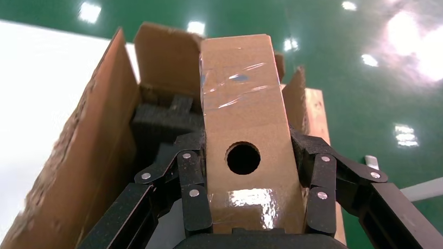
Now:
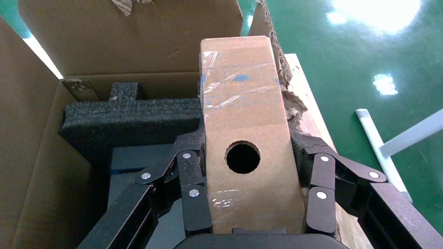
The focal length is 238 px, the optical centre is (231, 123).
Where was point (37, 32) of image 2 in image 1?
[138, 52]
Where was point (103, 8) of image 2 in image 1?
[190, 48]
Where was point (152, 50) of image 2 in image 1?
hidden
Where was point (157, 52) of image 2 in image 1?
hidden
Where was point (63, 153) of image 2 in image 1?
[126, 139]
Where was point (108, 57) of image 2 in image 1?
[179, 77]
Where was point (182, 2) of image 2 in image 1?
hidden
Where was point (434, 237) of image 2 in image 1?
on the gripper
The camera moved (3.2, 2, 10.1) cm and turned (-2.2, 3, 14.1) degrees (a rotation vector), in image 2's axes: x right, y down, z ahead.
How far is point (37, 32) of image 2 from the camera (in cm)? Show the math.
Same point in image 1: (138, 52)
Lens distortion: small
With the camera's turn undone = (138, 52) rotated by (2.2, -3, -14.1) degrees = (106, 68)
Parallax in x = 106 - 37 = 69 px
Pixels from centre = 106 - 231 = -125 px
Depth = (focal length · move right - pixels from centre · move ahead) / parallax = (238 · 3.2 - (-125) · 10.1) / 69 = (761.6 - (-1262.5)) / 69 = 2024.1 / 69 = 29.3 cm
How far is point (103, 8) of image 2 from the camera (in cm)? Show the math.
Same point in image 1: (190, 48)
Lens distortion: small
With the camera's turn undone = (190, 48) rotated by (2.2, -3, -14.1) degrees = (158, 51)
Parallax in x = 158 - 103 = 55 px
Pixels from centre = 158 - 231 = -73 px
Depth = (focal length · move right - pixels from centre · move ahead) / parallax = (238 · 3.2 - (-73) · 10.1) / 55 = (761.6 - (-737.3)) / 55 = 1498.9 / 55 = 27.3 cm
